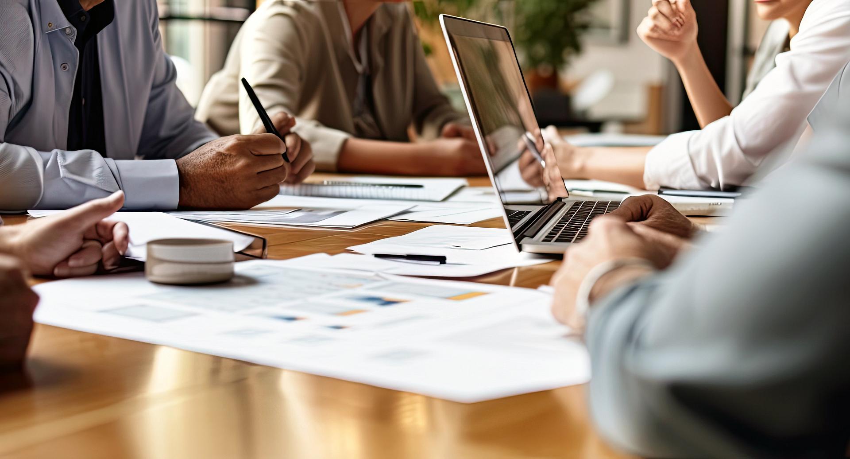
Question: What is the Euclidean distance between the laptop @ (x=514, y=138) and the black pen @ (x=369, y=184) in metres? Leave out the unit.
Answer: 0.33

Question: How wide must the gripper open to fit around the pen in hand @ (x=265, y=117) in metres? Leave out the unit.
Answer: 0.01

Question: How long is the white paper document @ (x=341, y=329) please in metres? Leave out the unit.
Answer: 0.35

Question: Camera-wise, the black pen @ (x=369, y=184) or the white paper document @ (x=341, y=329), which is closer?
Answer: white paper document

